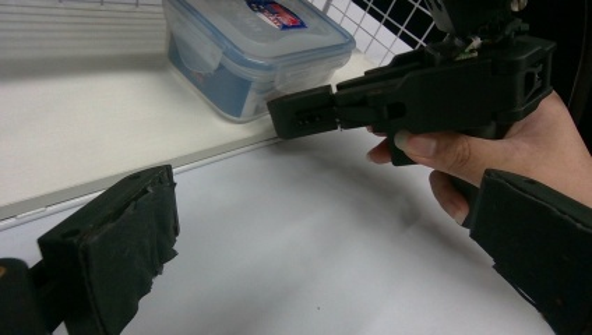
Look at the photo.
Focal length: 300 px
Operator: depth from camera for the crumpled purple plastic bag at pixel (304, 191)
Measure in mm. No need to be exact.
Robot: Not in the image
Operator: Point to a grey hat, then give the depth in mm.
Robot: Not in frame
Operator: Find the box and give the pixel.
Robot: (254, 49)
